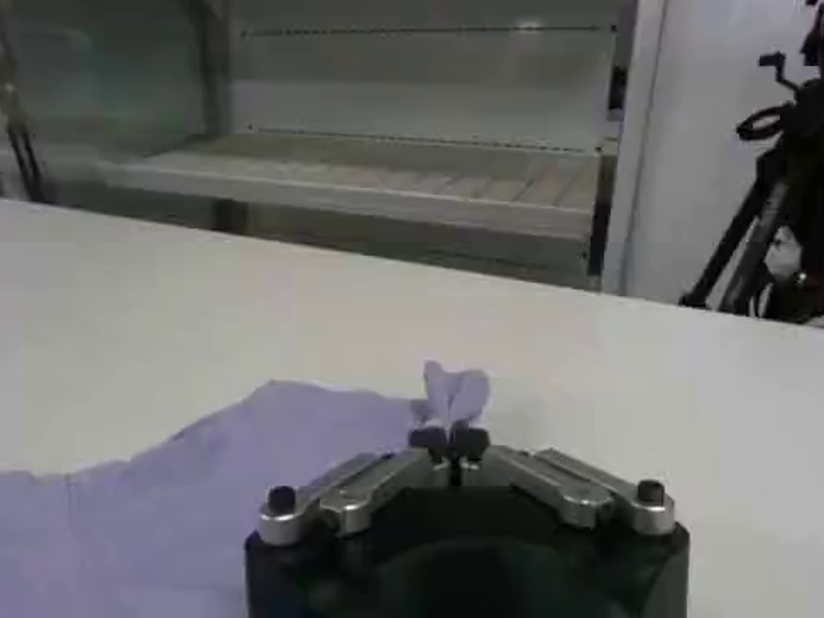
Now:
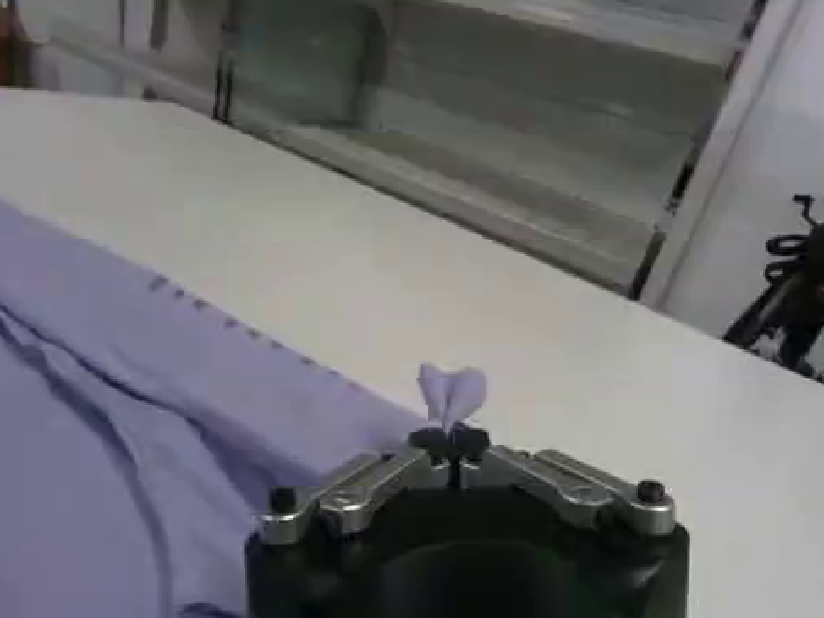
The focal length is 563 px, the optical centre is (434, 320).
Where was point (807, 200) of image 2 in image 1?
[778, 59]
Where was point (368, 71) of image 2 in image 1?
[212, 65]
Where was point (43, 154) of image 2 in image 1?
out of view
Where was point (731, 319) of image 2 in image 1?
[717, 231]
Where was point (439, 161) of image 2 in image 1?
[323, 148]
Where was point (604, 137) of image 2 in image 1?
[506, 60]
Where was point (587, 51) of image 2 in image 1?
out of view
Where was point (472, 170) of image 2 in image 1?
[366, 146]
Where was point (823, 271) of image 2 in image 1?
out of view
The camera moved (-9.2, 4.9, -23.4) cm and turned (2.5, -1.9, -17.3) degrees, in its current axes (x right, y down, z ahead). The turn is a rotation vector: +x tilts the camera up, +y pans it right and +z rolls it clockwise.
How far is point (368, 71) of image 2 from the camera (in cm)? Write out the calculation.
Match in image 1: (212, 65)
Lens distortion: small
With the camera's turn undone = (212, 65) rotated by (-2.5, 1.9, 17.3) degrees = (316, 46)
Disparity in x = 316 - 368 = -52 px
Pixels from centre = 316 - 434 = -118 px
Depth = (focal length · move right - pixels from centre · move ahead) / disparity = (563 · (-9.2) - (-118) · (-23.4)) / (-52) = (-5179.6 - 2761.2) / (-52) = -7940.8 / (-52) = 152.7 cm
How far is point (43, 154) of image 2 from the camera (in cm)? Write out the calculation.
Match in image 1: out of view, so can't triangulate
Depth by eye ≈ 53.3 cm
